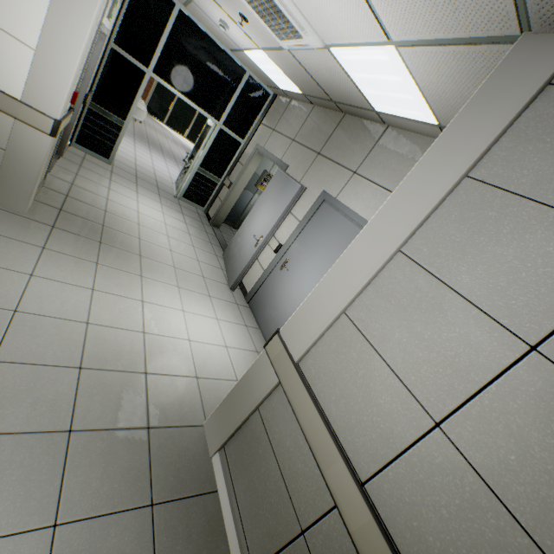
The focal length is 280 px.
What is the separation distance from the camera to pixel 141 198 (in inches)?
220

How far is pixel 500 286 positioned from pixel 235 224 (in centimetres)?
713

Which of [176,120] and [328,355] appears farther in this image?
[176,120]

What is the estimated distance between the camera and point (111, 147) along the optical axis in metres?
5.86

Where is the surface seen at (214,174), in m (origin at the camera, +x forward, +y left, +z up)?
(6.99, 1.58, 2.59)

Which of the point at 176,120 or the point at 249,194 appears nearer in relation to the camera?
the point at 249,194

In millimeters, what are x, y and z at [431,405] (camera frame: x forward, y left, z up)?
(1241, -692, -576)

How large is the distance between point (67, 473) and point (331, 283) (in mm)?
1950

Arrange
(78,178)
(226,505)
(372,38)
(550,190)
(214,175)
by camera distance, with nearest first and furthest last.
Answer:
(550,190) < (226,505) < (372,38) < (78,178) < (214,175)

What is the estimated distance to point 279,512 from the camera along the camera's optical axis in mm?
1644

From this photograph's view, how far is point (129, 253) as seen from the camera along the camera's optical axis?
3.80 metres

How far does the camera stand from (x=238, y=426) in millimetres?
2078

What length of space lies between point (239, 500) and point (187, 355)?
1.43 metres

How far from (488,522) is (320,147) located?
15.2 feet

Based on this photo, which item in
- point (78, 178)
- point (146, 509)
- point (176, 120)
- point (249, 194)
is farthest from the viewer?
point (176, 120)

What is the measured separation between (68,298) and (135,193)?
12.0 ft

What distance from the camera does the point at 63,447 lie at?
1708 mm

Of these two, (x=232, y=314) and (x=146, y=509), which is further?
(x=232, y=314)

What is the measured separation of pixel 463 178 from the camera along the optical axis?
1.43 meters

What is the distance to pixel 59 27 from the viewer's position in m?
2.47

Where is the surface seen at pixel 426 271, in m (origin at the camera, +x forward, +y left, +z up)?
(1.43, -0.77, 0.03)

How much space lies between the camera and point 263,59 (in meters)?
4.62

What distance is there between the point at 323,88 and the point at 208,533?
16.4 ft
